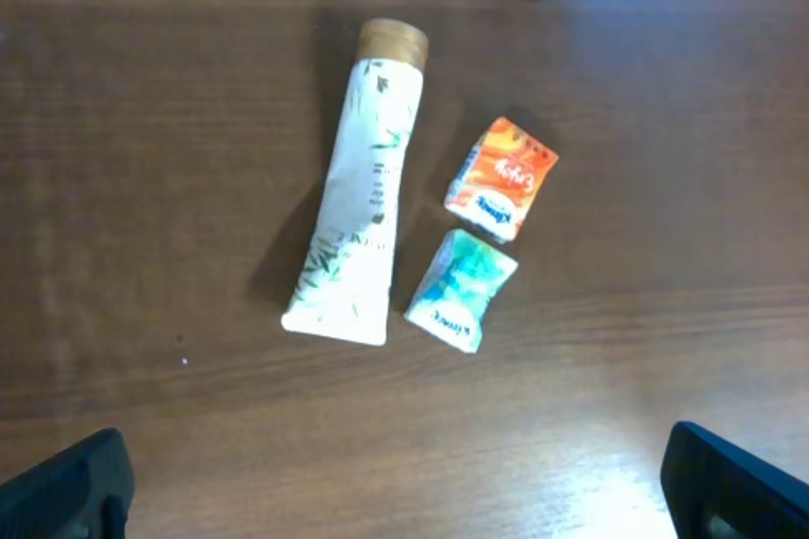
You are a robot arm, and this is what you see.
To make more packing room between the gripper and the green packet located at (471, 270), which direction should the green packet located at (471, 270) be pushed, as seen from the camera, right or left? right
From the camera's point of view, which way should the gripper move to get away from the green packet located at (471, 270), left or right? left
